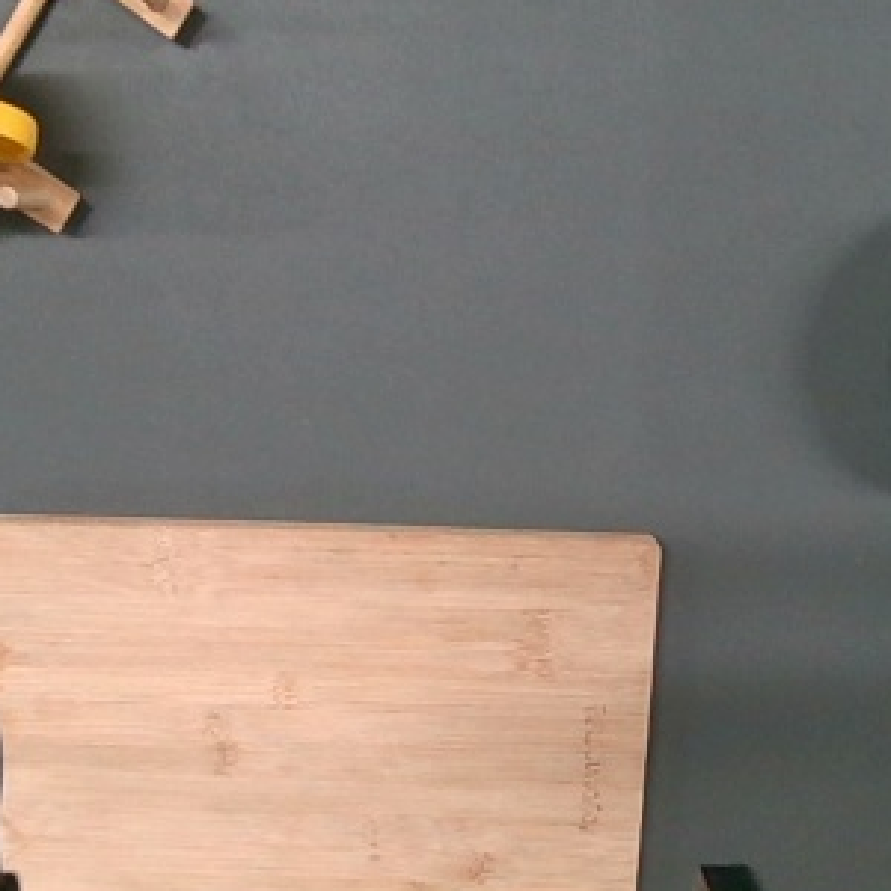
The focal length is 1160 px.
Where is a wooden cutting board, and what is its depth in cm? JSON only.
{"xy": [304, 746], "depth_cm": 57.8}
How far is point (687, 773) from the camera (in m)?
0.59
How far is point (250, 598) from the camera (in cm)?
56.1
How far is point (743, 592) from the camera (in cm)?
56.6
